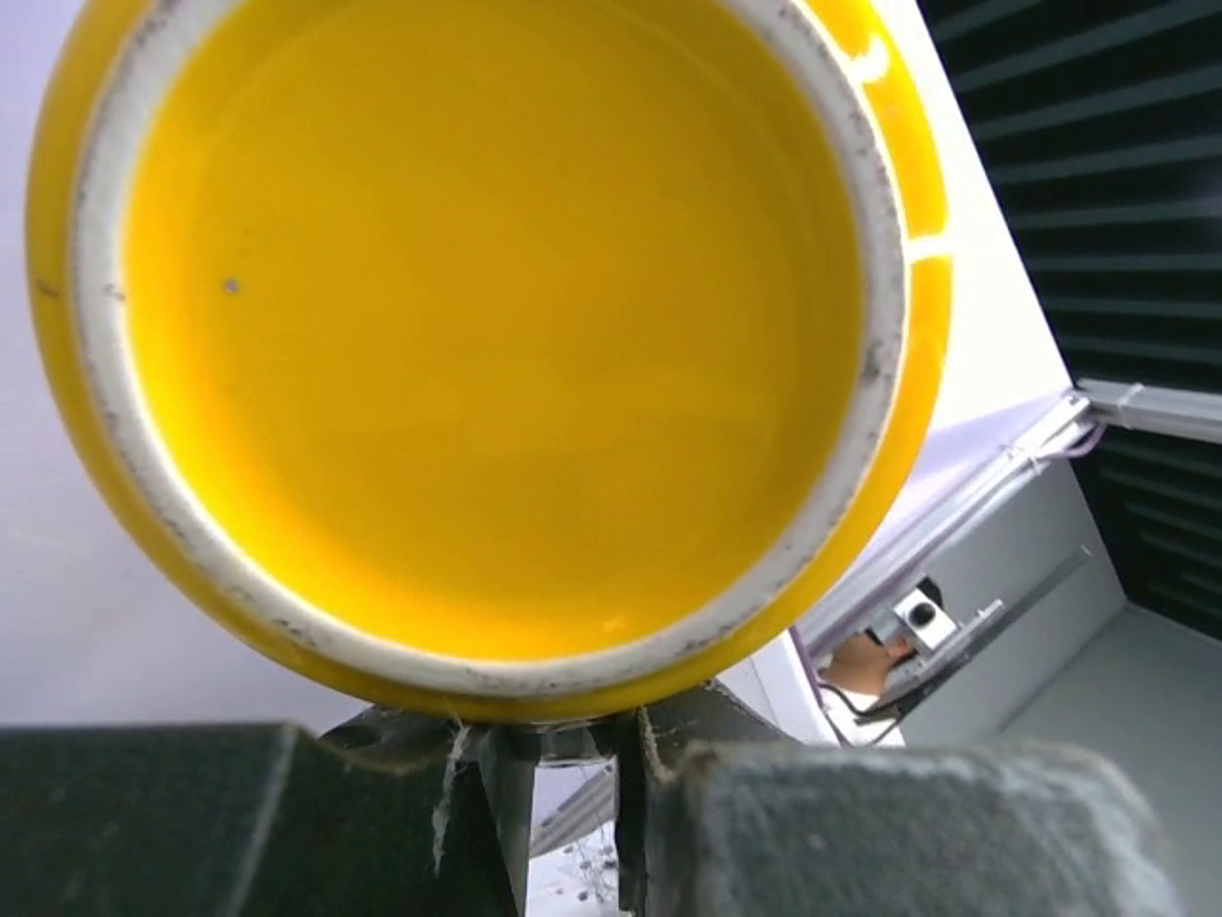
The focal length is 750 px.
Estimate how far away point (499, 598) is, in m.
0.082
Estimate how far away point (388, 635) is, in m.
0.076
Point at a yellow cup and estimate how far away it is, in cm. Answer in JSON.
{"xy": [485, 344], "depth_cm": 7.7}
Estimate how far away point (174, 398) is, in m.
0.074
